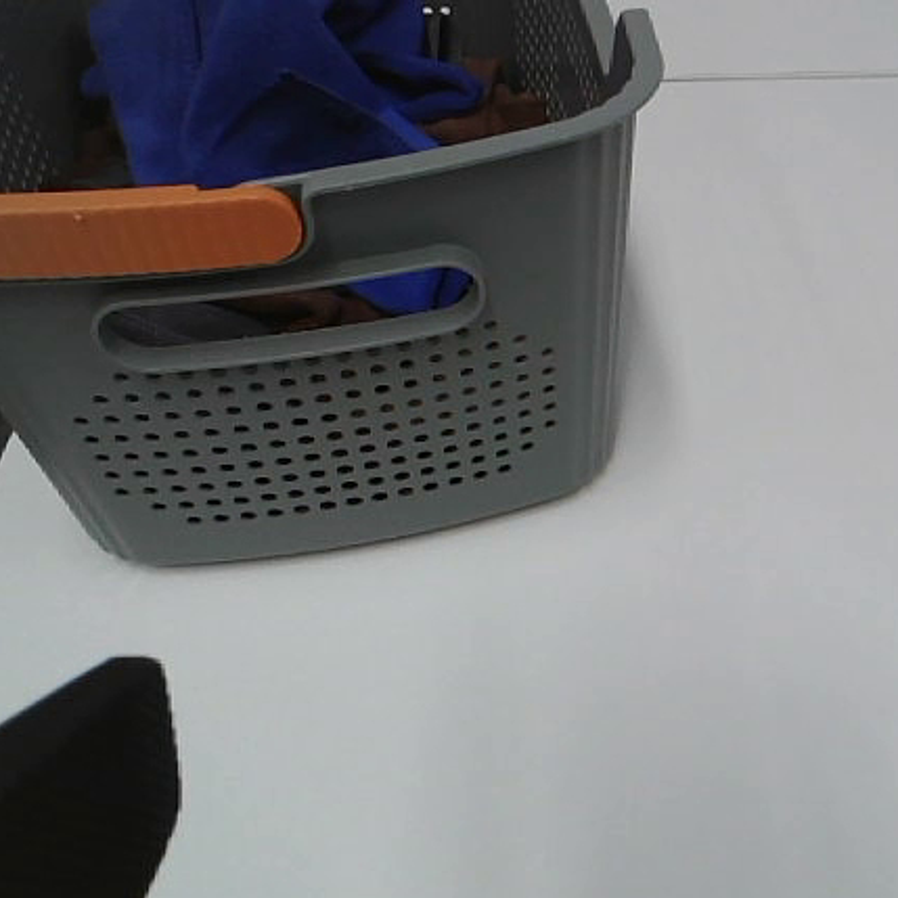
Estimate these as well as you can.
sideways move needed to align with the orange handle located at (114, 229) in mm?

left by 129

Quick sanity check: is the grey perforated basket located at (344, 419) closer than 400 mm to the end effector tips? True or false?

true

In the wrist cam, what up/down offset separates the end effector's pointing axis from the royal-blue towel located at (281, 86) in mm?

up by 62

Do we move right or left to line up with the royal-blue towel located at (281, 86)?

left

